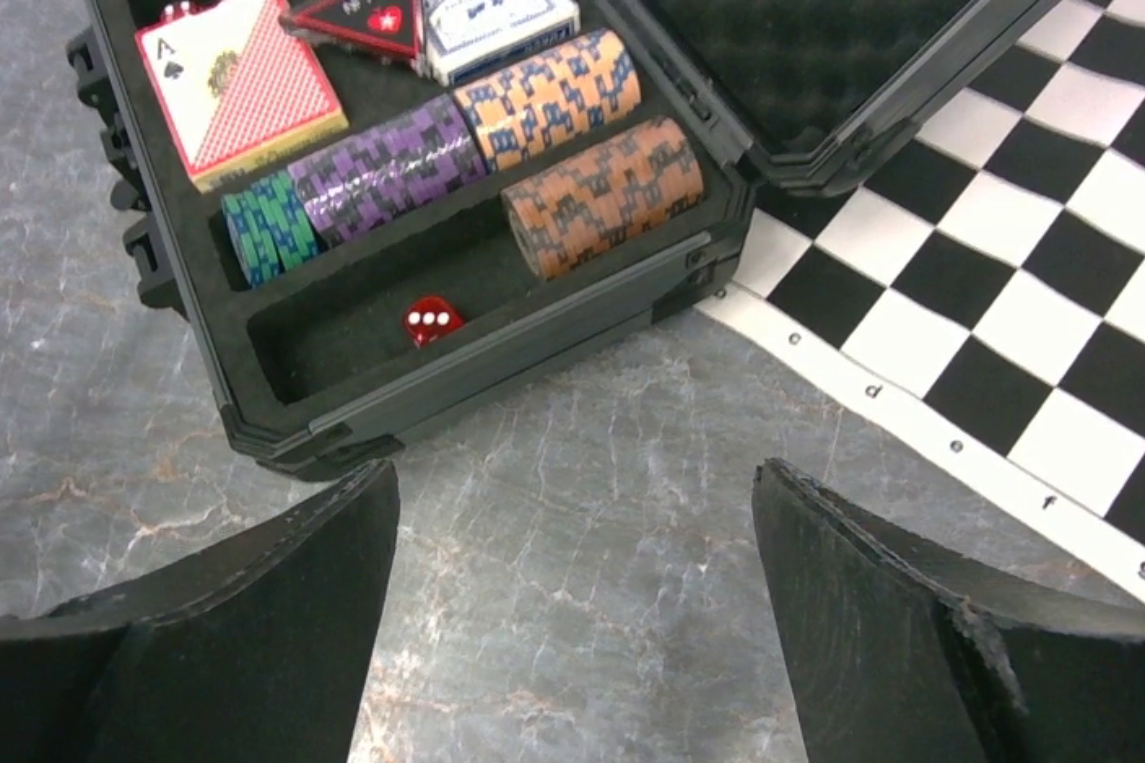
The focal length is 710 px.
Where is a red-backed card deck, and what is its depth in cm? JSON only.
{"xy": [243, 88], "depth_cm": 28.6}
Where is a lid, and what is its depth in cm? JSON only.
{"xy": [794, 61], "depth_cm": 27.6}
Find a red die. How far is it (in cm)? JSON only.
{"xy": [430, 321], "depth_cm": 25.6}
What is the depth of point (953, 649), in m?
0.069
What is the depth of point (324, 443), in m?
0.244
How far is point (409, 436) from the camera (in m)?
0.272
